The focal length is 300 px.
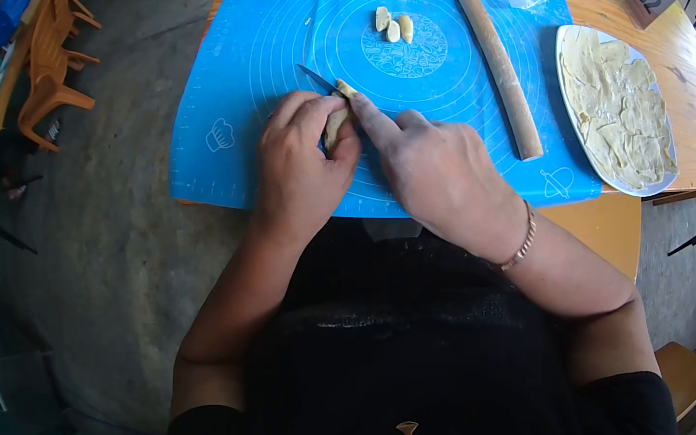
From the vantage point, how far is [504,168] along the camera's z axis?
26.1cm

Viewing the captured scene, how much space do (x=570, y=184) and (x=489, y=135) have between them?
4.33 inches

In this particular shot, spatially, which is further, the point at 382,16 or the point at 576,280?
the point at 382,16

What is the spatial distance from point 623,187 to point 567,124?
0.103 m

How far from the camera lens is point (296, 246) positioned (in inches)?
9.60

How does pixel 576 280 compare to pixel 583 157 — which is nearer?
pixel 576 280

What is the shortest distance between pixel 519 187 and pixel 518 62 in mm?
152

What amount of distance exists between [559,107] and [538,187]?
0.104 metres

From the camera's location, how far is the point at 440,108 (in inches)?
10.61

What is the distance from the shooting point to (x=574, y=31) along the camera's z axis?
9.38 inches

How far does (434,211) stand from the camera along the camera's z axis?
0.657 feet

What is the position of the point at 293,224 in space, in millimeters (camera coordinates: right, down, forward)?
(-42, 6, 230)

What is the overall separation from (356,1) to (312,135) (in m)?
0.209

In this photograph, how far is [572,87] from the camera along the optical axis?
0.246m

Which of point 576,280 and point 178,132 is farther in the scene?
point 178,132

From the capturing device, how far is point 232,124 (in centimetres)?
28.6

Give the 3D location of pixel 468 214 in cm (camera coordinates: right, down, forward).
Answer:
(8.2, -0.1, 19.3)

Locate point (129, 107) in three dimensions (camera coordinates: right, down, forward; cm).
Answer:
(-123.4, -57.5, 123.7)

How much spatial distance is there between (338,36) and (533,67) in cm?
23.1

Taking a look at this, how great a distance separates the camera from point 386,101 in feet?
0.904

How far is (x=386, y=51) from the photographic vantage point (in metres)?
0.278
